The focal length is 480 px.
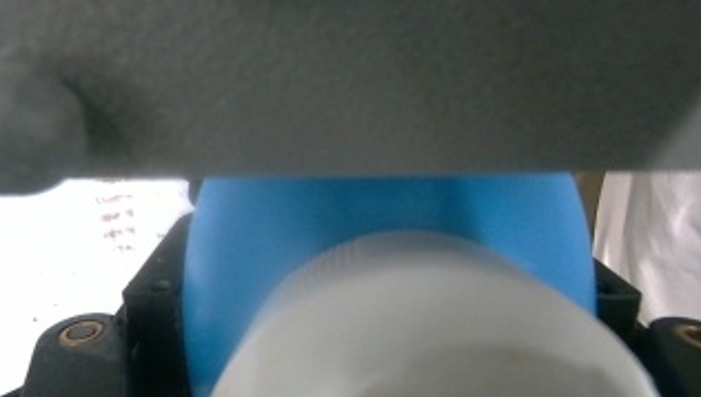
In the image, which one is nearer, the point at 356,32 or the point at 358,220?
the point at 356,32

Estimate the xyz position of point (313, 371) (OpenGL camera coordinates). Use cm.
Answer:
(-0.4, -1.9, -5.2)

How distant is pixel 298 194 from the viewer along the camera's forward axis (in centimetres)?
7.6

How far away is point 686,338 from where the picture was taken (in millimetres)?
82

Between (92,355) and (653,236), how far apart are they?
42.8 centimetres

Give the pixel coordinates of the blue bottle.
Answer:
(373, 233)

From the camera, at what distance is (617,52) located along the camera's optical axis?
0.141 ft

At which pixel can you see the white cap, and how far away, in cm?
(429, 367), 5.0 cm

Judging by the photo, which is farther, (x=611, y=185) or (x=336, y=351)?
(x=611, y=185)

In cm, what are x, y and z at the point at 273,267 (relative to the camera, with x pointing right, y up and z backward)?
(-1.2, -1.1, -7.5)

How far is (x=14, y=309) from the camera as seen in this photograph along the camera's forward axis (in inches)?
11.72

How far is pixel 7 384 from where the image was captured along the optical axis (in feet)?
0.989

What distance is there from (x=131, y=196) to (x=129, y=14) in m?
0.291

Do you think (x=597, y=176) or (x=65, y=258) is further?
(x=597, y=176)

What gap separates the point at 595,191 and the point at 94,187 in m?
0.406

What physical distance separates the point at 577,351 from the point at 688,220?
1.292 ft

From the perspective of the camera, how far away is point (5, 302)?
297 millimetres

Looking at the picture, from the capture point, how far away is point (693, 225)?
0.374m

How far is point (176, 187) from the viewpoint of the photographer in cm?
30.4
